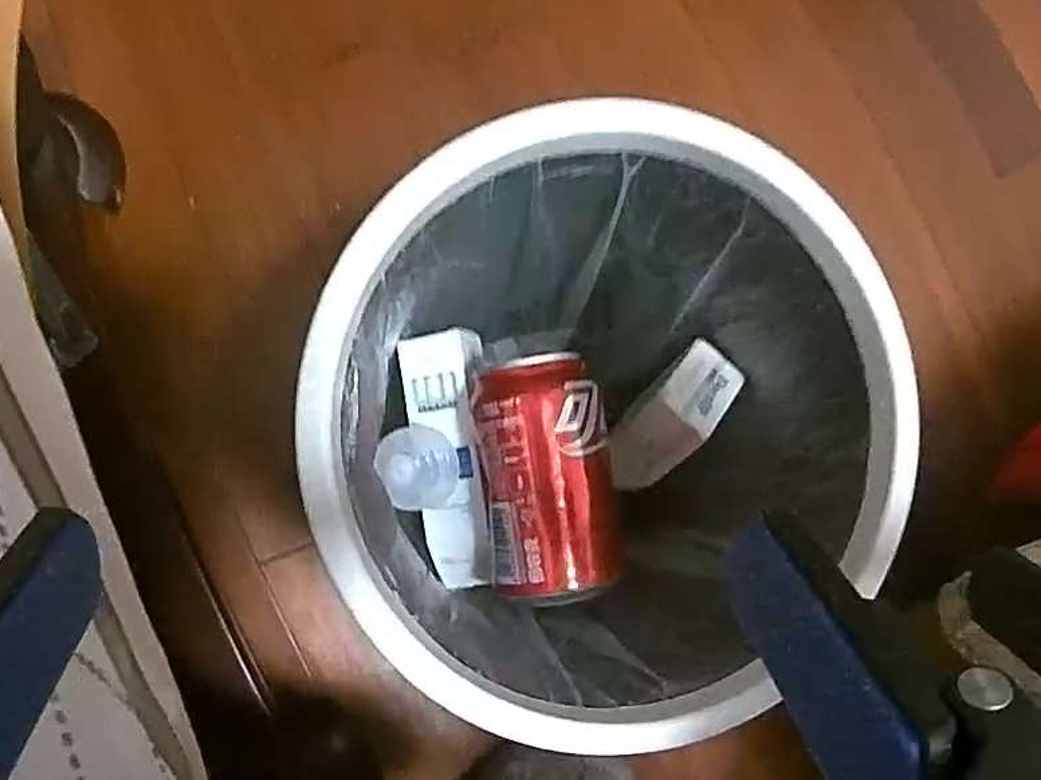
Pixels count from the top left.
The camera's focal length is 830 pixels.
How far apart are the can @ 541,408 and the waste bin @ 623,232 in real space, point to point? approximately 9.3 centimeters
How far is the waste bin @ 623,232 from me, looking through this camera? approximately 38.0 centimeters
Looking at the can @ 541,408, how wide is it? approximately 5.7 centimeters
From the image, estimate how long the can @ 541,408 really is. approximately 11.3 centimeters
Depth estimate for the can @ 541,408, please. approximately 35.8 centimeters
